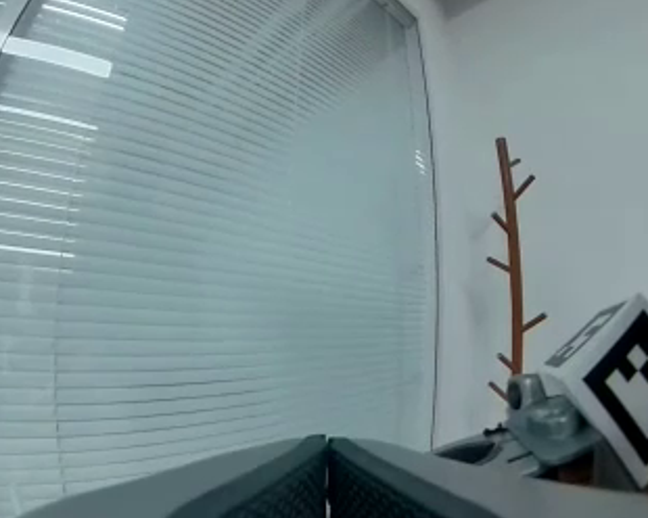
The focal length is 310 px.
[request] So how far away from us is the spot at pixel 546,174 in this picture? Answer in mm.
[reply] About 979mm.
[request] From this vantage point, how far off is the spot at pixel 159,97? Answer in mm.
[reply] About 480mm.
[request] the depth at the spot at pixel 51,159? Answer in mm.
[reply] About 362mm.
